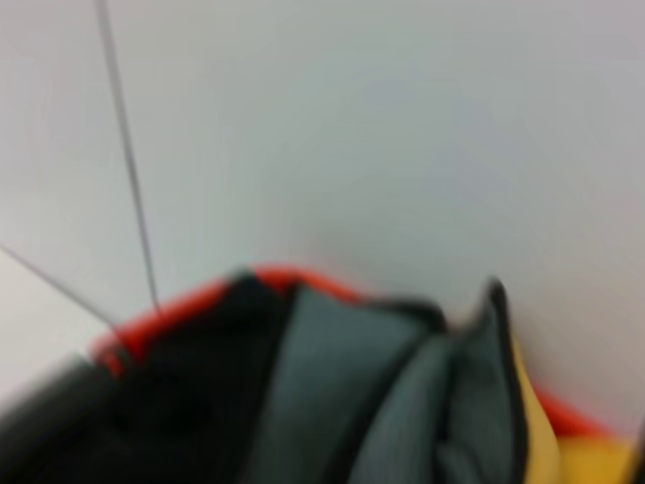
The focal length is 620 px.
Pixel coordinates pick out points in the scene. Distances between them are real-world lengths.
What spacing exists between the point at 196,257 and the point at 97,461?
21.0 centimetres

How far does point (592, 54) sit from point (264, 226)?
24.3 cm

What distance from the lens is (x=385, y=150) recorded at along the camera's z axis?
333 mm

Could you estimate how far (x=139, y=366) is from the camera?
1.173ft

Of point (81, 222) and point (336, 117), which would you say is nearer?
point (336, 117)

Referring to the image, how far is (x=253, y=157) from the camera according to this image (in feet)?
1.337

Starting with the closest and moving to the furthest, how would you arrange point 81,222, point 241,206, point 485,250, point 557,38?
1. point 557,38
2. point 485,250
3. point 241,206
4. point 81,222

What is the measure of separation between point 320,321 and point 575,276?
0.132 meters

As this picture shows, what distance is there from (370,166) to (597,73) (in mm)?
128

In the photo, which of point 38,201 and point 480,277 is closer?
point 480,277

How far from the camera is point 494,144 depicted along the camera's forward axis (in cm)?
29.0

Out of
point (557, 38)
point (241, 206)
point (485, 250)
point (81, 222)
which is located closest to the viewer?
point (557, 38)

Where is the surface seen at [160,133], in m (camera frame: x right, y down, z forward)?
(-0.120, -0.081, 0.465)

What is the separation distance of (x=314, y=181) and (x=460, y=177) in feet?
0.333

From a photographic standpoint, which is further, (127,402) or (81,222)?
(81,222)

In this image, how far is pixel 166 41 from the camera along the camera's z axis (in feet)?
1.360

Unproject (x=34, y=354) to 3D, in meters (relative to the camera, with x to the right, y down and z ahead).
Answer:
(-0.292, 0.114, 0.639)

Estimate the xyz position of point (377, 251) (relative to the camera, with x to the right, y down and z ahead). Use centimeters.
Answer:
(3.2, 0.6, 36.9)

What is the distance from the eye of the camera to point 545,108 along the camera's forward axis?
268mm

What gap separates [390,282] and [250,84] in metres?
0.147

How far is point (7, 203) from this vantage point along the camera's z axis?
70.5cm

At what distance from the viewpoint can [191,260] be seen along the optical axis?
514 mm

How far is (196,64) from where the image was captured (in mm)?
404
